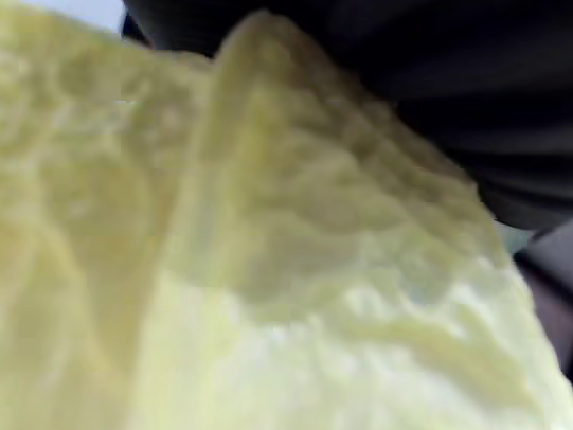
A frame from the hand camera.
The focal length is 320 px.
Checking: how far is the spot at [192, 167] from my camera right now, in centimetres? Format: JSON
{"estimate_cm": 8}
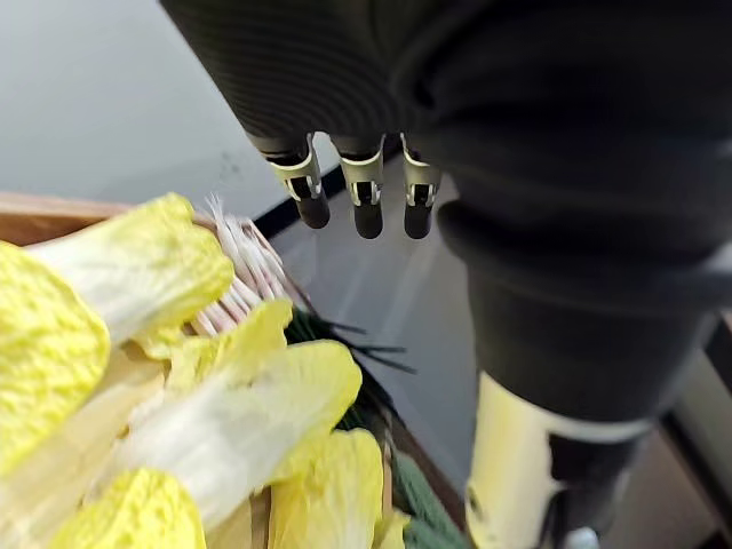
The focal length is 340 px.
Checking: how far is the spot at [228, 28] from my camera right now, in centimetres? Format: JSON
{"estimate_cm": 6}
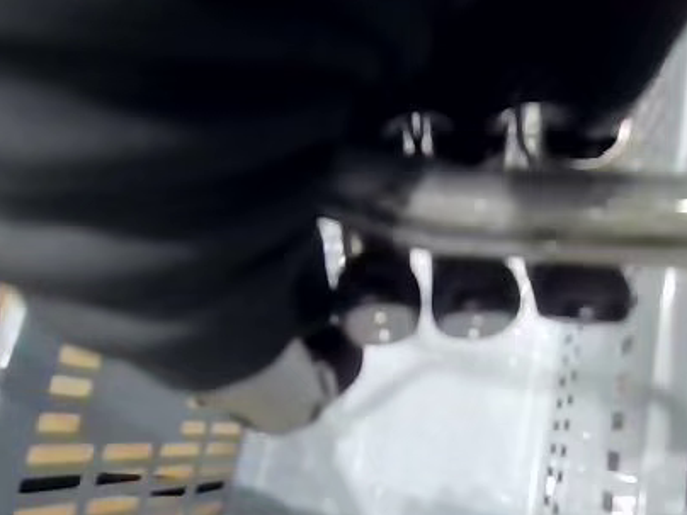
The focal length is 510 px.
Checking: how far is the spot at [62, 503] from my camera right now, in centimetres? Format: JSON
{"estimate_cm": 23}
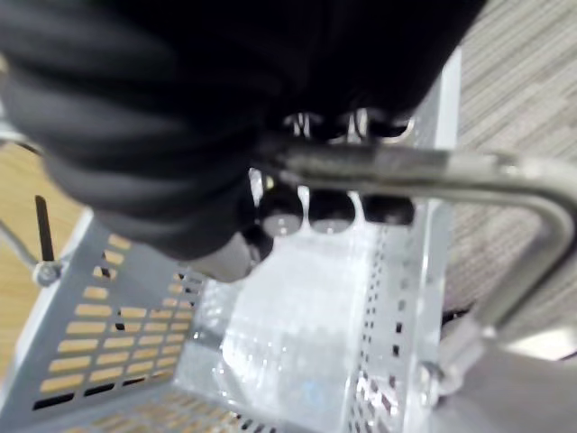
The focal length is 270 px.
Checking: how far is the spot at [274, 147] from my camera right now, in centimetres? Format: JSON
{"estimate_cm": 6}
